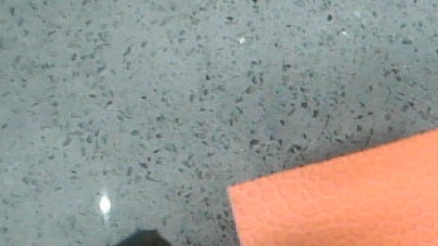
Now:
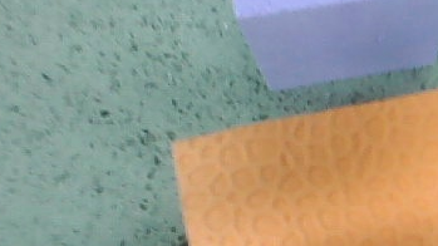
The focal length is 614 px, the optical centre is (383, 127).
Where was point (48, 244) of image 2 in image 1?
out of view
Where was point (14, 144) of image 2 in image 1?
out of view
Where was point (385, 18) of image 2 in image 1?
out of view
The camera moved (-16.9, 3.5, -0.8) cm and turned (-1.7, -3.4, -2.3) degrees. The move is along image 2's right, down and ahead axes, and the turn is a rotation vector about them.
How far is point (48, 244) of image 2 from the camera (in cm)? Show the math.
In image 1: out of view, so can't triangulate
Estimated depth ~ 19.8 cm
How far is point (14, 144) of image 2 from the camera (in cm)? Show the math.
In image 1: out of view, so can't triangulate
Estimated depth ~ 20.7 cm
